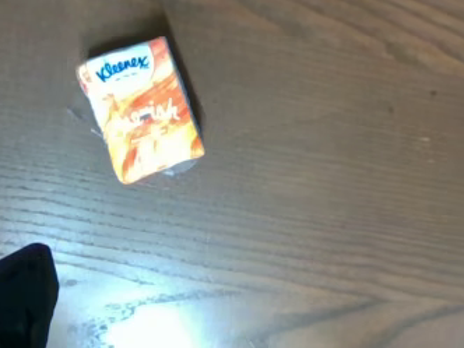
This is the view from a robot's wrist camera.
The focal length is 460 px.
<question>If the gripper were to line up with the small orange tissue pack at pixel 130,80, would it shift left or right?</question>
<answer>Left.</answer>
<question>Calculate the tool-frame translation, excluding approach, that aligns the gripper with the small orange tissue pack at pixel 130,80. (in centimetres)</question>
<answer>Left: 7.9 centimetres and down: 2.5 centimetres.</answer>
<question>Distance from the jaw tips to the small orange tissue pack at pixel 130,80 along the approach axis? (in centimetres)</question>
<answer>16.7 centimetres.</answer>
